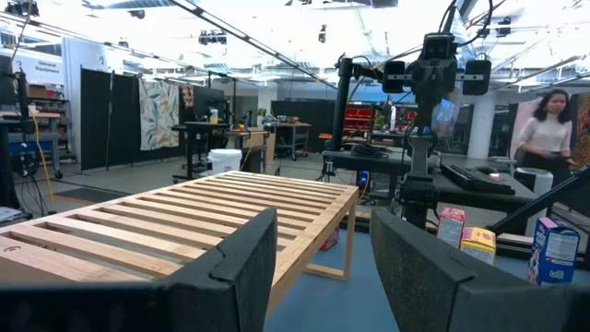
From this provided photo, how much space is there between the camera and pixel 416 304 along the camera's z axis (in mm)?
73

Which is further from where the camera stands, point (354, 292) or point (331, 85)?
point (331, 85)

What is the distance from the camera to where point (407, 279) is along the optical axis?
77mm

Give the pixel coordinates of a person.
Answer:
(546, 138)

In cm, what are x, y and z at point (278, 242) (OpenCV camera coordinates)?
(-1.6, 6.4, 25.9)

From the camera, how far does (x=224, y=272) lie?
0.061 meters

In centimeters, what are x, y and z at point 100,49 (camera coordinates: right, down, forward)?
(-287.7, -173.6, 429.9)

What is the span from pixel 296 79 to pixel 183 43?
180.3cm

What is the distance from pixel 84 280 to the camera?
7.25 inches

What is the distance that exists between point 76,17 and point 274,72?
112.53 inches

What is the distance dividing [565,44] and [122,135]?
20.734 ft

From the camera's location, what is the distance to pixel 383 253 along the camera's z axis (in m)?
0.092

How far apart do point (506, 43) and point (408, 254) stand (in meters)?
5.264

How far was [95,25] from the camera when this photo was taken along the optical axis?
4267 millimetres

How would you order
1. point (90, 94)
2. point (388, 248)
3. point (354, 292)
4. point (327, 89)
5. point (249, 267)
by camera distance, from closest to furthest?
point (249, 267) → point (388, 248) → point (354, 292) → point (90, 94) → point (327, 89)

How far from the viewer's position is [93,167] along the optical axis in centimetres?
406.6

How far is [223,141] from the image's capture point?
4.402 m

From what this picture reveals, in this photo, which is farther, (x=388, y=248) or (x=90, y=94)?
(x=90, y=94)
